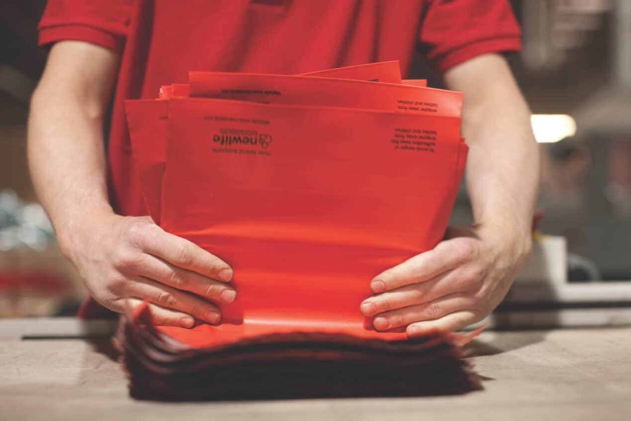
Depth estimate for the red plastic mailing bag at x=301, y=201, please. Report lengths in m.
Looks like 0.766 metres.

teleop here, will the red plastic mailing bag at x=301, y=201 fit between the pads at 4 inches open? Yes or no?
No

